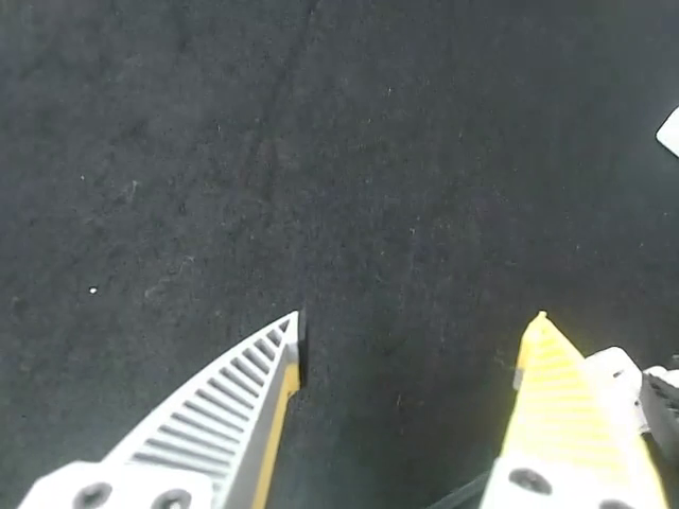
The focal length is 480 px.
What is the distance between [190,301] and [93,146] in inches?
3.92

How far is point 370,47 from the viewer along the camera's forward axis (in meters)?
0.29

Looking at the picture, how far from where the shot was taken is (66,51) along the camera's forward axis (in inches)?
10.55

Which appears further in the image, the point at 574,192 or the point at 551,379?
the point at 574,192

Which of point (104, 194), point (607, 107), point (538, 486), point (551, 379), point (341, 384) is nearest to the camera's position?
point (538, 486)

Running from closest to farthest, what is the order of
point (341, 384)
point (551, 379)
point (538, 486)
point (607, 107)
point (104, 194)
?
point (538, 486)
point (551, 379)
point (341, 384)
point (104, 194)
point (607, 107)

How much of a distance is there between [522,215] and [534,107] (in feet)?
0.26

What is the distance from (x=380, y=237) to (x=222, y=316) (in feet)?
0.27

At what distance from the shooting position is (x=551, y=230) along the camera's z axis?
0.24 meters

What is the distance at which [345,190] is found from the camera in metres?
0.24

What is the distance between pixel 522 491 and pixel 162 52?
28.2cm

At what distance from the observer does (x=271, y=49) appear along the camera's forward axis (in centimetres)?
28.5

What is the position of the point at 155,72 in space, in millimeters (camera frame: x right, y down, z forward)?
(-101, -100, 267)

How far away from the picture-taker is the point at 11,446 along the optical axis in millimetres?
179

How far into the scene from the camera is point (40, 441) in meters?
0.18

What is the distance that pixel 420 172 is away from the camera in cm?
25.4

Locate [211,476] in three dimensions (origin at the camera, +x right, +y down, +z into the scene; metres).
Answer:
(-0.021, 0.037, 0.081)

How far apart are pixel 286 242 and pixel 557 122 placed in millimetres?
175

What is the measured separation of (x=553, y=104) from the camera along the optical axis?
28.6 centimetres

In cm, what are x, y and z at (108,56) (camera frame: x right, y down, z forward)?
(-12.8, -11.0, 26.9)

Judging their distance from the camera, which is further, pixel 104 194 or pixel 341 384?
pixel 104 194

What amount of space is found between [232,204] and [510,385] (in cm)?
15.2

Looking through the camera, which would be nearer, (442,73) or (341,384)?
(341,384)
